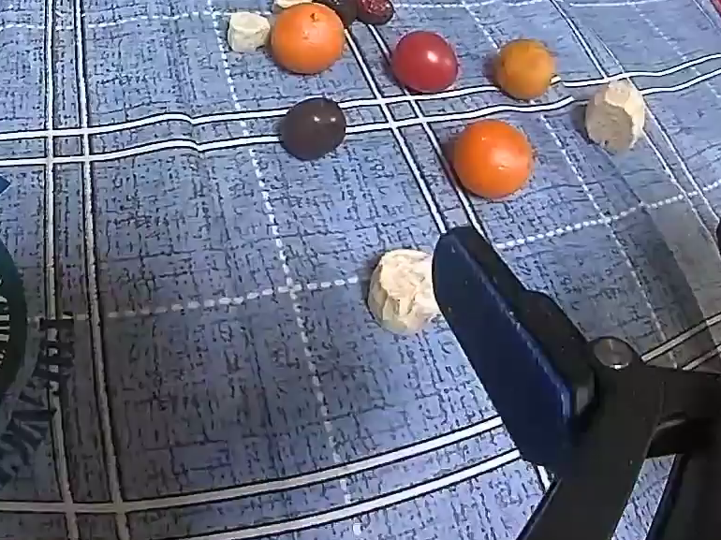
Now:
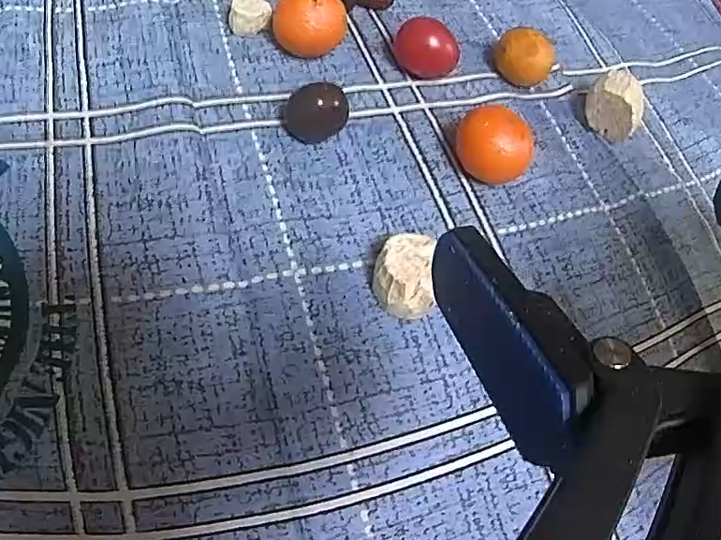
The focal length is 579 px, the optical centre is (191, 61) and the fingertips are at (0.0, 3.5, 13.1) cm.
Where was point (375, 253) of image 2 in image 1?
[371, 268]
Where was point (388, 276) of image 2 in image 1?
[382, 292]
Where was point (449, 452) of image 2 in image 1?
[443, 467]
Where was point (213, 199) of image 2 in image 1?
[210, 216]
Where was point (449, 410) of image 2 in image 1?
[444, 425]
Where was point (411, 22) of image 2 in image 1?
[410, 37]
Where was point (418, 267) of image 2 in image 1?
[412, 283]
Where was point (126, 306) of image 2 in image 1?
[123, 322]
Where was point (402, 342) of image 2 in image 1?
[397, 358]
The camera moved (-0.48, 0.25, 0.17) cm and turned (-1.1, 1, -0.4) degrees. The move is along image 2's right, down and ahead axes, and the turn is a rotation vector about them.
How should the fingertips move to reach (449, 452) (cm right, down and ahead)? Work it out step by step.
Same point in image 1: (443, 467)
Lens distortion: significant, but it mostly cancels in the depth
Without the rotation = (443, 467) rotated by (1.1, -1, 0.4) degrees = (425, 449)
Disparity in x = 425 − 449 = -24 px
Pixels from centre = 425 − 191 = 234 px
Depth = (focal length × move right − pixels from centre × move ahead) ÷ disparity = (579 × (-0.48) − 234 × 0.17) ÷ (-24) = (-277.92 − 39.78) ÷ (-24) = -317.7 ÷ (-24) = 13.2 cm
Right of the camera ≈ 7.8 cm
Down from the camera ≈ 11.8 cm
Offset = (right, down, depth) − fingertips = (7.8, 11.8, 13.2) − (0.0, 3.5, 13.1) = (7.8, 8.3, 0.1) cm
Between the fingers? no
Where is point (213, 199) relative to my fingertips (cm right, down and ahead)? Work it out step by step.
Same point in image 1: (210, 216)
Lens distortion: small
Without the rotation = (210, 216) rotated by (1.1, -1, 0.4) degrees = (199, 204)
Disparity in x = 199 − 213 = -14 px
Pixels from centre = 199 − 191 = 8 px
Depth = (focal length × move right − pixels from centre × move ahead) ÷ disparity = (579 × (-0.48) − 8 × 0.17) ÷ (-14) = (-277.92 − 1.36) ÷ (-14) = -279.28 ÷ (-14) = 19.9 cm
Right of the camera = (x − centre x) × depth ÷ focal length = (213 − 191) × 19.9 ÷ 579 = 0.8 cm
Down from the camera = (y − centre y) × depth ÷ focal length = (199 − 61) × 19.9 ÷ 579 = 4.7 cm
Offset = (right, down, depth) − fingertips = (0.8, 4.7, 19.9) − (0.0, 3.5, 13.1) = (0.8, 1.2, 6.8) cm
Between the fingers? no
